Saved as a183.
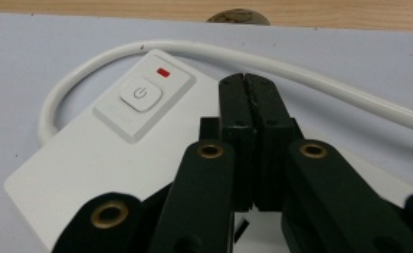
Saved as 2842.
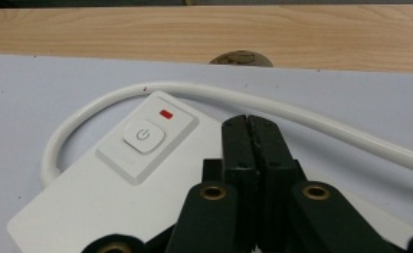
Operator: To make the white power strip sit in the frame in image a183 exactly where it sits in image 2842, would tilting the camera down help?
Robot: no
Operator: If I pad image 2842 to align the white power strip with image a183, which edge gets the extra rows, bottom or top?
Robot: bottom
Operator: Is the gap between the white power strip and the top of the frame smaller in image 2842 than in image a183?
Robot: no
